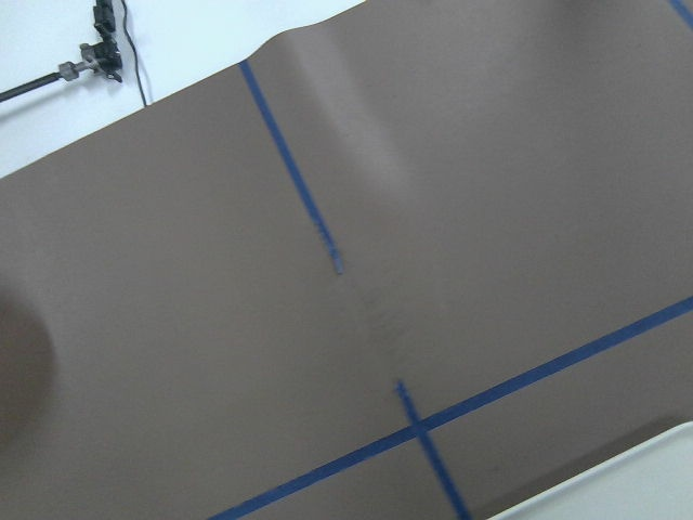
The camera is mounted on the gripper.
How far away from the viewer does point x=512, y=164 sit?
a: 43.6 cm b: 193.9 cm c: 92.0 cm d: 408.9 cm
a: 43.6 cm
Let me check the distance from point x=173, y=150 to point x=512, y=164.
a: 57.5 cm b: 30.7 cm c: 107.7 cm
b: 30.7 cm
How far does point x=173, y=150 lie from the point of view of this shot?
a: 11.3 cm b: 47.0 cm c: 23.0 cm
b: 47.0 cm
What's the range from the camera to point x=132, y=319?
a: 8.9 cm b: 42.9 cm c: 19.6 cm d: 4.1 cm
b: 42.9 cm
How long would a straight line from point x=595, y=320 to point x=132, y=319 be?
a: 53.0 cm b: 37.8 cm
b: 37.8 cm
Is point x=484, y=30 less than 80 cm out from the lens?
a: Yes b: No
a: Yes
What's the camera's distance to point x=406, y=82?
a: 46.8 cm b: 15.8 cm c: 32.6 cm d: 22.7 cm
a: 46.8 cm
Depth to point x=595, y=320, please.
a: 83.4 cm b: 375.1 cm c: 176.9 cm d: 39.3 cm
d: 39.3 cm
